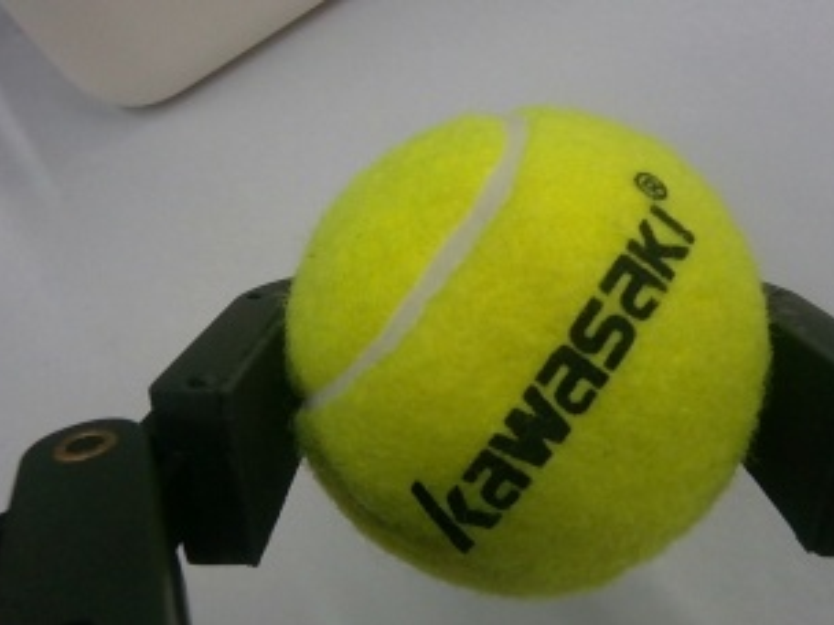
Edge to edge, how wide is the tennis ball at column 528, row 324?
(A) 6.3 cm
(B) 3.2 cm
A

